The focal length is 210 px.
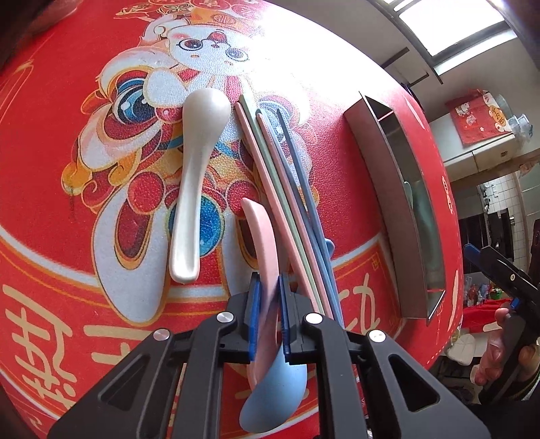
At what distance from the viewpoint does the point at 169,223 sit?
114 millimetres

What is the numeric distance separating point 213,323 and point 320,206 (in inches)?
5.03

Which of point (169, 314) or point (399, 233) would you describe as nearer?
point (169, 314)

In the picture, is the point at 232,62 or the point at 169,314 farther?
the point at 232,62

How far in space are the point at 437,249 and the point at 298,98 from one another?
26.4 cm

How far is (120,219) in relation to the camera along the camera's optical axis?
100 mm

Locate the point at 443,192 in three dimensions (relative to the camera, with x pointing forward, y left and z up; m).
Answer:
(0.401, -0.463, 0.084)

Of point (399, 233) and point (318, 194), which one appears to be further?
point (399, 233)

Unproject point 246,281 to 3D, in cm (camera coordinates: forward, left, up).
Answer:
(12.8, 1.4, -3.6)

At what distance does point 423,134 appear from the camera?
431 mm

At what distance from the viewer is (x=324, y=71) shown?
23.9 centimetres

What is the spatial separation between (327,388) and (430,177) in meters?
0.500

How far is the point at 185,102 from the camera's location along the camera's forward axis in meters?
0.122

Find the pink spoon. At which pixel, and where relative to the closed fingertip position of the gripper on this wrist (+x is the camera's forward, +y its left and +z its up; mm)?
[262,236], offset (-11, 3, 28)

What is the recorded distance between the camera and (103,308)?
84 millimetres

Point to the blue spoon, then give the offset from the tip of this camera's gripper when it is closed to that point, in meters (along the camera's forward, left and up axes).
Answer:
(277,395), offset (-0.047, -0.005, -0.057)

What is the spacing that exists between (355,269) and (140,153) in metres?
0.196

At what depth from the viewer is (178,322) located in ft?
0.340

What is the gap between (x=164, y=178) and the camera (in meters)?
0.117
